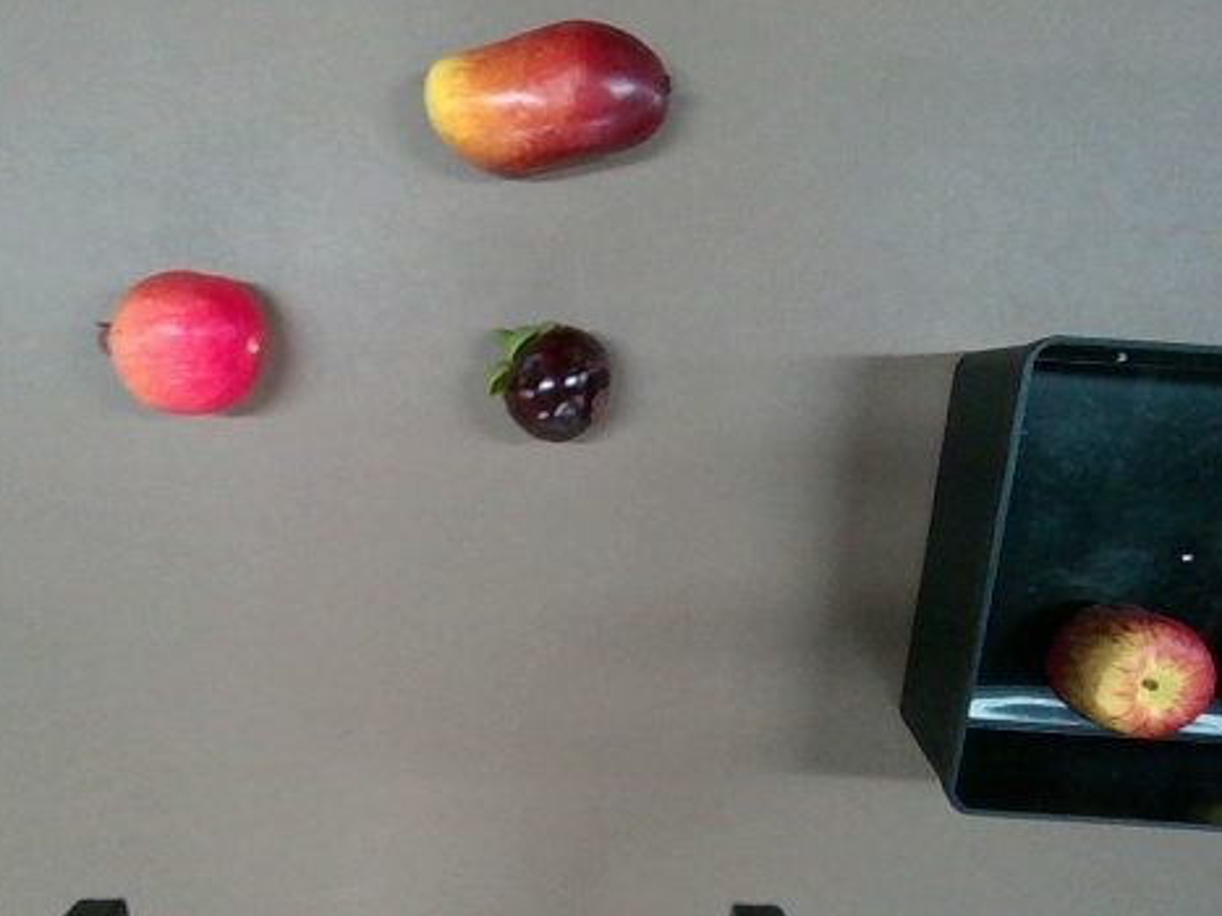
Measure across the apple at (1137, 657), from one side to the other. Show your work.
Real size: about 6.6 cm
Edges: (1103, 726), (1158, 616)
Size in pixels = sqrt((1158 - 1103)^2 + (726 - 616)^2) = 123 px
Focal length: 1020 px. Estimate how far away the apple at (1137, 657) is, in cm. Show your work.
Depth = focal length * real size / size in pixels = 1020 * 6.6 / 123 = 54.7 cm
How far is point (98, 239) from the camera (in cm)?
56.8
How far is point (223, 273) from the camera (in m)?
0.570
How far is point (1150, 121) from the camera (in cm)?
53.2
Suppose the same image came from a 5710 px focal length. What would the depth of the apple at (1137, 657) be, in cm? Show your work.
Depth = focal length * real size / size in pixels = 5710 * 6.6 / 123 = 306.4 cm
